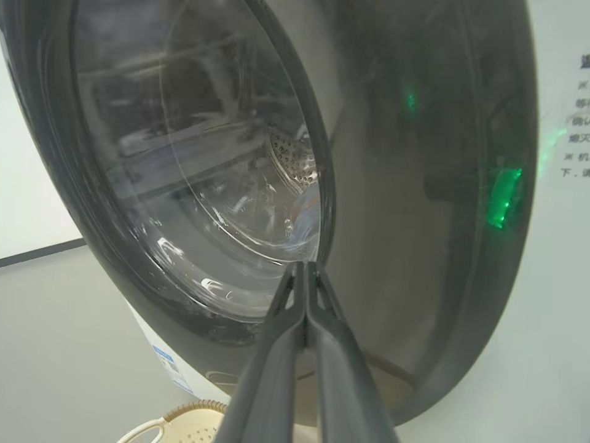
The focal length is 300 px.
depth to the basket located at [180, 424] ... 396 millimetres
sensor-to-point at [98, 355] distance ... 710 millimetres
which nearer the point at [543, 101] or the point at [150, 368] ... the point at [543, 101]
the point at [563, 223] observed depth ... 112 millimetres
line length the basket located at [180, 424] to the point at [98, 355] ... 450 millimetres
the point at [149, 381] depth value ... 616 millimetres
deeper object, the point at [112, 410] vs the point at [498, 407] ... the point at [112, 410]
